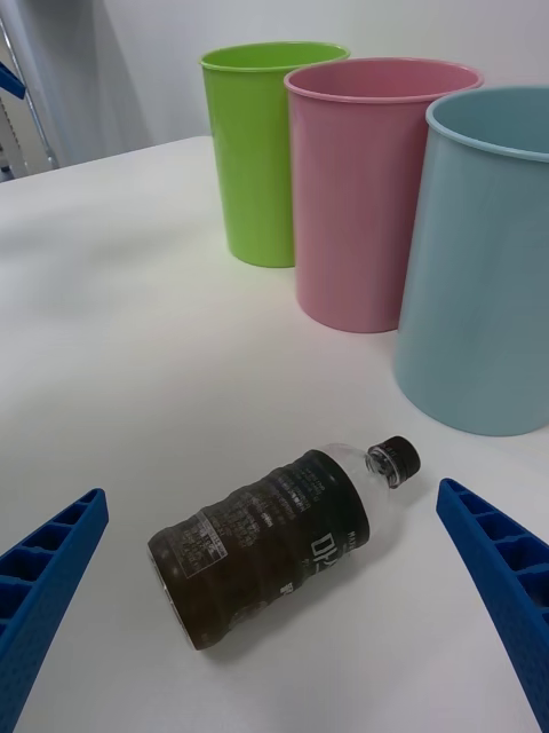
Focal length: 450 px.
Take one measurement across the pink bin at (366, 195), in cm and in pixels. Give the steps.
True span ≈ 27.1 cm
Opposite edges: (383, 58), (383, 331)
Apparent span = 331 - 58 = 273 px
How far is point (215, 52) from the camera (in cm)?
52.5
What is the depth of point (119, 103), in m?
1.445
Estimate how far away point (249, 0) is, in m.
0.747
